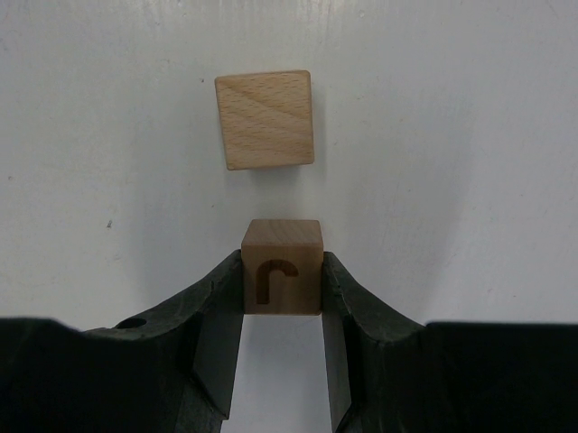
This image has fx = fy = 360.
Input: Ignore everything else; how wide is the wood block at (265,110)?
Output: Maybe 2.9 cm.
